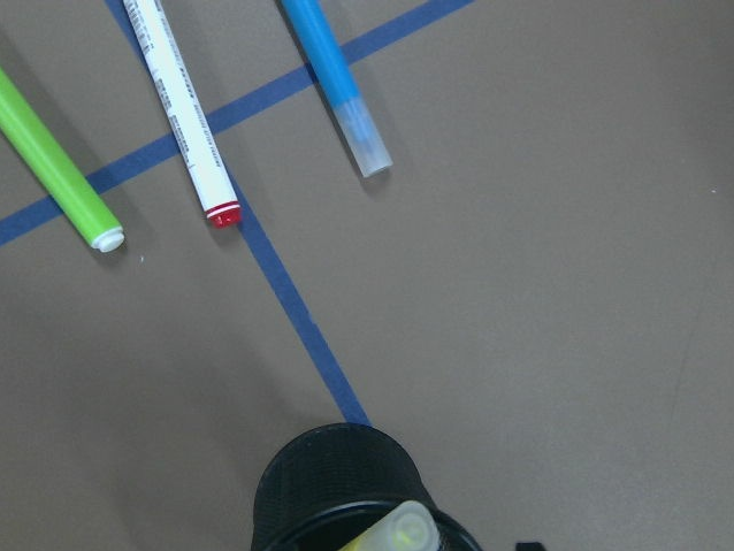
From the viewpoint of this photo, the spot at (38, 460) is 9.5 inches away.
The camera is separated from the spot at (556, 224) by 10.9 inches.
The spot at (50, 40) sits 9.5 inches from the camera.
